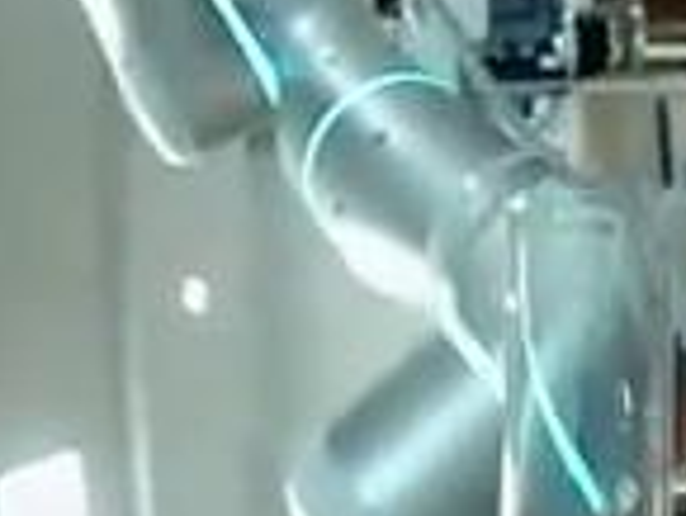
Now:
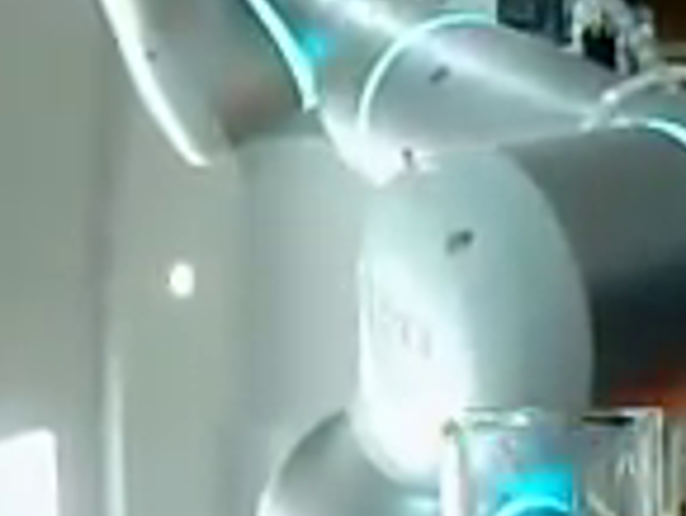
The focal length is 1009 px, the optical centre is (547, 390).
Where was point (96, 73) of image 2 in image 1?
[96, 96]
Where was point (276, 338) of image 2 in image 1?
[294, 345]
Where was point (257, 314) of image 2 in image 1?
[271, 323]
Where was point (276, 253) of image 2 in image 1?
[288, 261]
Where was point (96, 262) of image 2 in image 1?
[110, 283]
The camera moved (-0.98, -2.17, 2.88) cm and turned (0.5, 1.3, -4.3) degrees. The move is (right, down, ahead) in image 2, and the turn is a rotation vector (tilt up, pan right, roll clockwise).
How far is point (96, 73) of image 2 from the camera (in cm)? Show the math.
In image 1: (96, 96)
Lens distortion: too large to triangulate
Depth by eye ≈ 347.1 cm
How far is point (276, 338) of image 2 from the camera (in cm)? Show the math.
In image 1: (294, 345)
Lens distortion: small
Corrected for the turn = (294, 345) rotated by (-0.5, -1.3, 4.3) degrees = (273, 334)
Shift in y = 334 - 338 = -4 px, too small to triangulate
Depth by eye ≈ 522.4 cm
